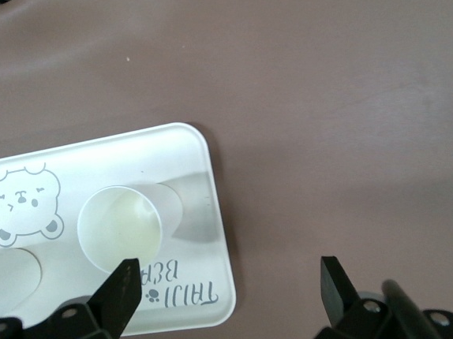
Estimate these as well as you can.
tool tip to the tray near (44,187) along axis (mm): 193
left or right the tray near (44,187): left
